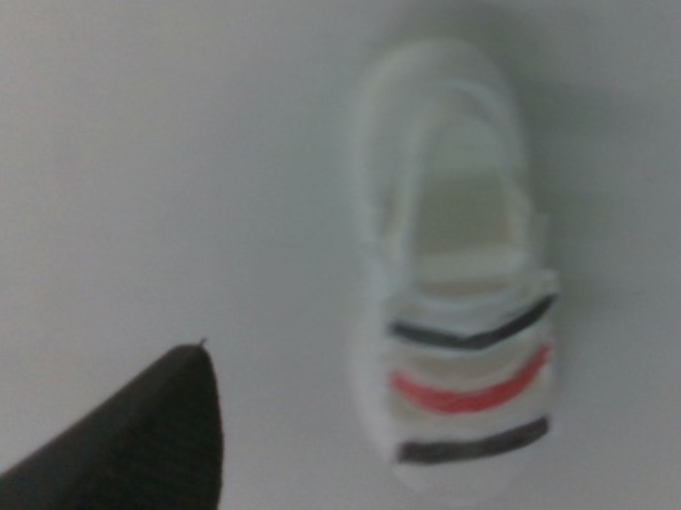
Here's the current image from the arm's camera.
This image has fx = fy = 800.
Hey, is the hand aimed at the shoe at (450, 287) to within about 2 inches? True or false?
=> true
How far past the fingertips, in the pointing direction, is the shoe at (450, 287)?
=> Roughly 3.3 inches ahead of the tips.
